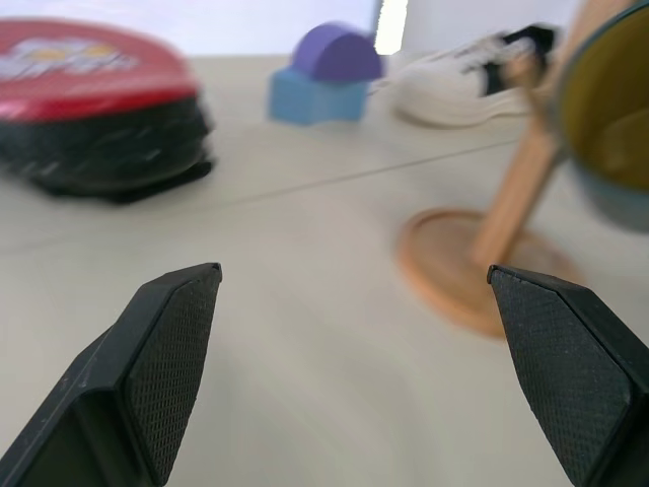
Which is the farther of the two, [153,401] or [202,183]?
[202,183]

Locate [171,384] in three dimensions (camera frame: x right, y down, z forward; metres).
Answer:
(-0.027, 0.025, 0.071)

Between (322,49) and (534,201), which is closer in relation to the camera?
(534,201)

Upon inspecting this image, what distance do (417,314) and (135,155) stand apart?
21.2 centimetres

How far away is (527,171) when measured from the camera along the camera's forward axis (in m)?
0.218

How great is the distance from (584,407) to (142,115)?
28.5cm

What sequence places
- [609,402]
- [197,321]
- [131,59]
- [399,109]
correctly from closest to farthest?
[609,402] < [197,321] < [131,59] < [399,109]

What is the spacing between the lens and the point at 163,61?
0.324m

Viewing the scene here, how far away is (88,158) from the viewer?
25.6 centimetres

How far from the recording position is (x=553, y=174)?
0.220 meters

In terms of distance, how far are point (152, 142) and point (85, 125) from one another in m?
0.041

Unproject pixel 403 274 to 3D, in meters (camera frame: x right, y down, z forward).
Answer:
(0.052, 0.019, 0.264)

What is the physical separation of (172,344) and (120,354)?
1.2cm

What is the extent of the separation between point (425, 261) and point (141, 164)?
20.3cm

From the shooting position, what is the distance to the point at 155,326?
0.066m

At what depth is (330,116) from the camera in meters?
0.440

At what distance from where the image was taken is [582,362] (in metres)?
0.067

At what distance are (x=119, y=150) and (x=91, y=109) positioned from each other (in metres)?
0.029

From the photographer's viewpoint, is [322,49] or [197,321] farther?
[322,49]

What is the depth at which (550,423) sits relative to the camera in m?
0.076

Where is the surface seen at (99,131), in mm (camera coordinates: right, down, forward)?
(-144, -73, 254)

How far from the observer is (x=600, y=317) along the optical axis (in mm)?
69

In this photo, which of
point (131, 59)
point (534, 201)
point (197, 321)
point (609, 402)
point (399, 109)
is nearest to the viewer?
point (609, 402)
